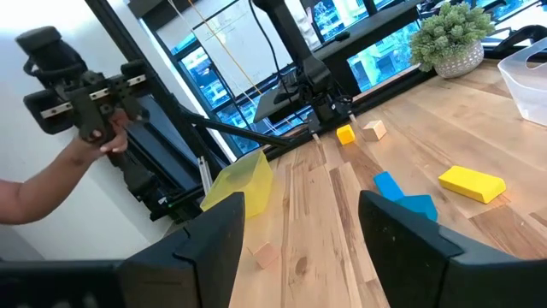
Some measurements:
**Estimate how much forward motion is left before the fingertips come level with the plain block near (481, 186). [cm] Tell me briefly.**
Estimated 17 centimeters.

**Which direction, left or right, aligns the end effector with the plain block near (481, 186)? Tell me briefly.**
Should be right.

